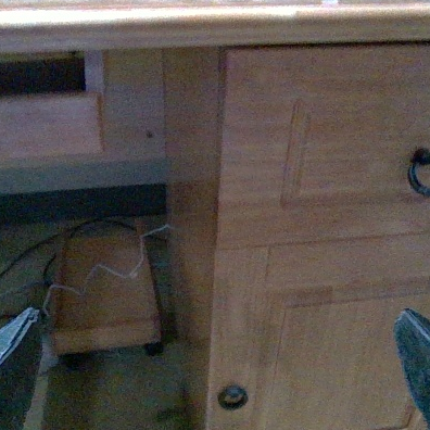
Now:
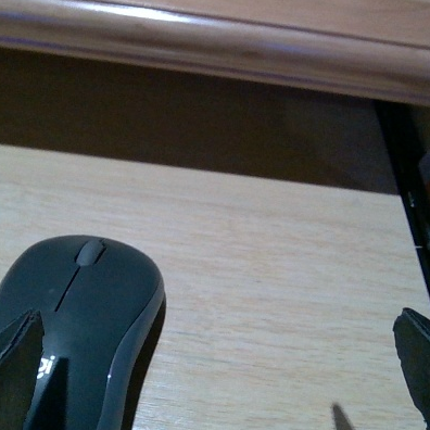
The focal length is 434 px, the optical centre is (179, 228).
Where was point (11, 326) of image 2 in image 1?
on the gripper
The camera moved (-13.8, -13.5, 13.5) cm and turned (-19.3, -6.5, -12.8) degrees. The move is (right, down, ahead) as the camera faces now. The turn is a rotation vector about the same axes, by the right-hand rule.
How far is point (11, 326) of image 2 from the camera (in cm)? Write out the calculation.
Same point in image 1: it moves with the camera, so can't triangulate
Estimated depth ≈ 9.1 cm
